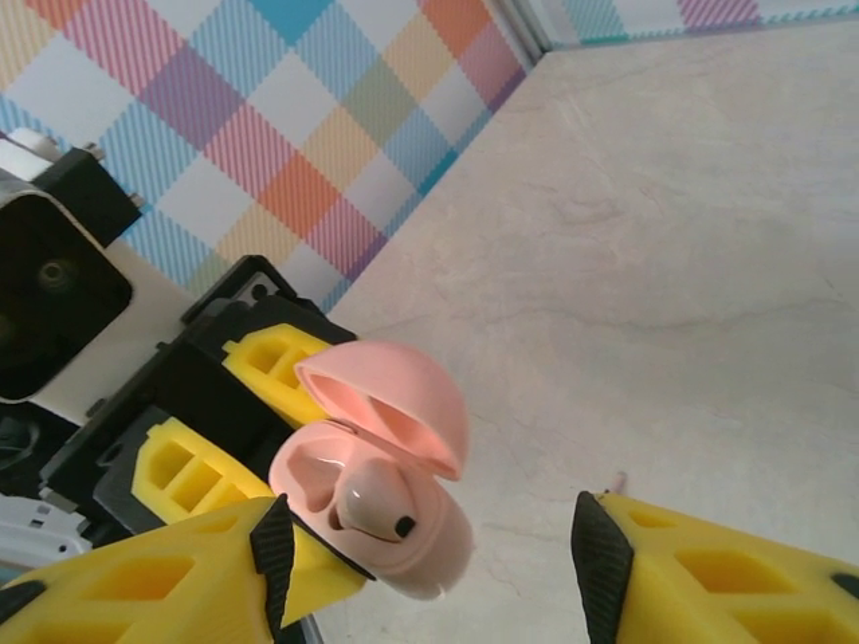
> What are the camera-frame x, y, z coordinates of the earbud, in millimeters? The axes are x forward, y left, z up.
(99, 9, -34)
